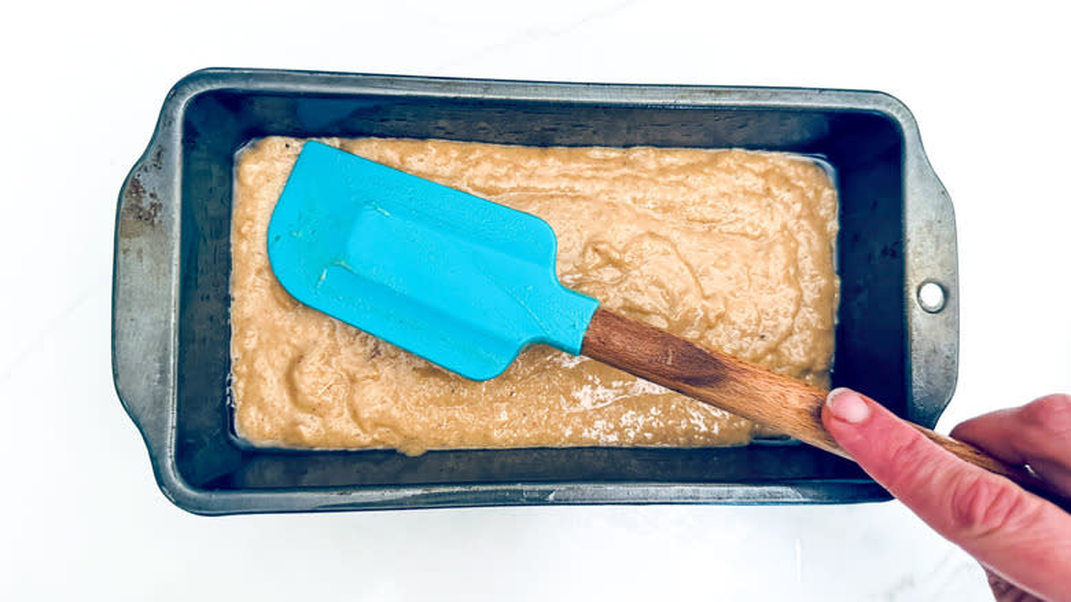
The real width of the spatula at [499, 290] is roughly 54mm.
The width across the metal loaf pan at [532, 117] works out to 134mm.
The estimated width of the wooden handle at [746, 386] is 15mm.
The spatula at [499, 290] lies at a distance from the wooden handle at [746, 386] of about 81mm.
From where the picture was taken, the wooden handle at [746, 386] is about 246mm away.
